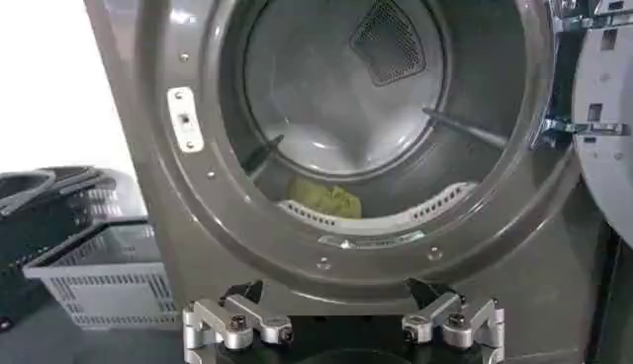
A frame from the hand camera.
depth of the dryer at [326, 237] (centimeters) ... 5.9
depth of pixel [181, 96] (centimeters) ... 4.9
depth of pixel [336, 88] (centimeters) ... 12.0
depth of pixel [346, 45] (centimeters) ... 11.6
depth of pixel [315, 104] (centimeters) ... 12.2
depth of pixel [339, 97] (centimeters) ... 12.1
